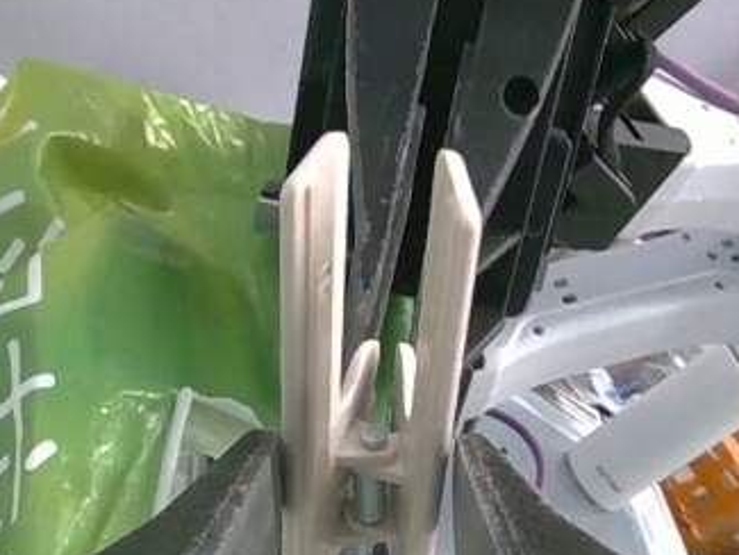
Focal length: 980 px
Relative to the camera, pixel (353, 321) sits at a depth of 19 centimetres.
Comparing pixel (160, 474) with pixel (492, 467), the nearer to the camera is pixel (492, 467).
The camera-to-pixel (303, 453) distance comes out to 14 centimetres.
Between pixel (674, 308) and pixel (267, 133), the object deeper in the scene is pixel (674, 308).
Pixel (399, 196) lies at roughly 20 centimetres from the camera.
